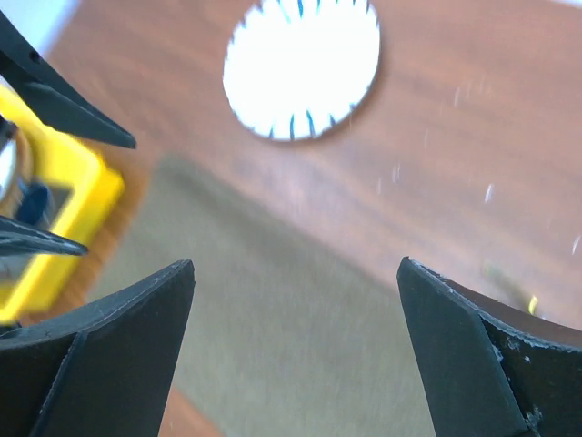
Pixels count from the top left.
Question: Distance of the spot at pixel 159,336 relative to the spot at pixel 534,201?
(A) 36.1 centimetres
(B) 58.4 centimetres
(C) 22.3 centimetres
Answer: A

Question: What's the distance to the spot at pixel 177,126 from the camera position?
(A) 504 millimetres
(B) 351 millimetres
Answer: A

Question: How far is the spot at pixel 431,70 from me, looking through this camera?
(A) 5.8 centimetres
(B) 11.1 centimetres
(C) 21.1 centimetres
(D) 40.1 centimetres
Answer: D

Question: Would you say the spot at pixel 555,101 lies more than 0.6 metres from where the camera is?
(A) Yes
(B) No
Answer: B

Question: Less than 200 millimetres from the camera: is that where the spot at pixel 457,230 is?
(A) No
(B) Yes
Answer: A

